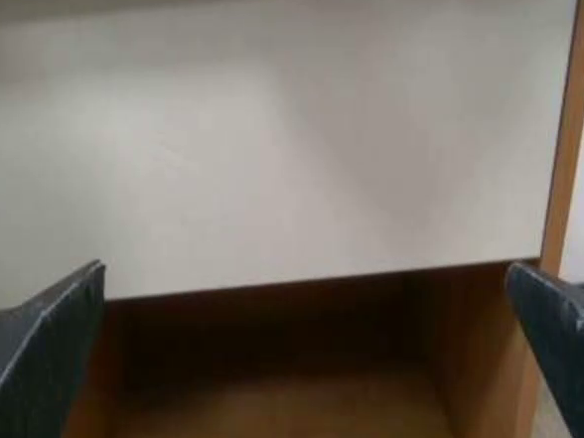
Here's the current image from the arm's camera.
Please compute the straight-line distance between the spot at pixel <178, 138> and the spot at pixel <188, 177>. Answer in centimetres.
1.8cm
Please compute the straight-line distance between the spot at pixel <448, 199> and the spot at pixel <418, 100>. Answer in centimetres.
4.9cm
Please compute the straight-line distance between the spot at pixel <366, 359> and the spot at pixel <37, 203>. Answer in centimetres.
40.5cm
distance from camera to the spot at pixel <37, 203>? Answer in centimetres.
27.4cm
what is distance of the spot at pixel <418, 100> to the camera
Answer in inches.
10.6in
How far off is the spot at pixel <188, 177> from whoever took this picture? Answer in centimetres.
27.5cm
